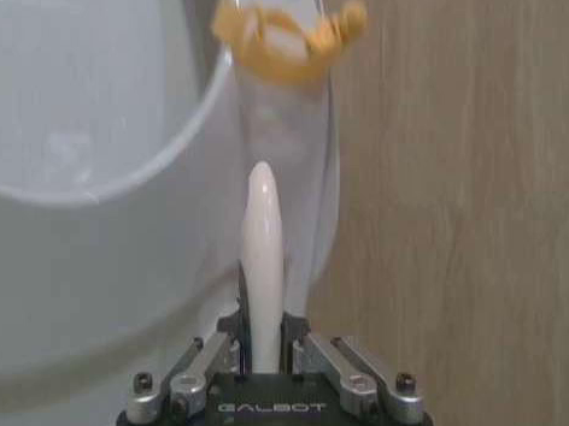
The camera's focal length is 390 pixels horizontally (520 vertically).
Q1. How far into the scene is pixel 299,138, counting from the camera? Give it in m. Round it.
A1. Measured from the camera, pixel 299,138 is 0.23 m away.

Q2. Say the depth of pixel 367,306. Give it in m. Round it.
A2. From the lens, pixel 367,306 is about 0.54 m away.

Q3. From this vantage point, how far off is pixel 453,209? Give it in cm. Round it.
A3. Relative to the camera, pixel 453,209 sits at a depth of 46 cm.

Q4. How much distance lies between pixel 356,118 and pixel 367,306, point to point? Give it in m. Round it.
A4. distance from pixel 356,118 to pixel 367,306 is roughly 0.19 m

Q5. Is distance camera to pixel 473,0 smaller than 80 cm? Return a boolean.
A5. True

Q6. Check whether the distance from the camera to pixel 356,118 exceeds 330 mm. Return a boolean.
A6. True

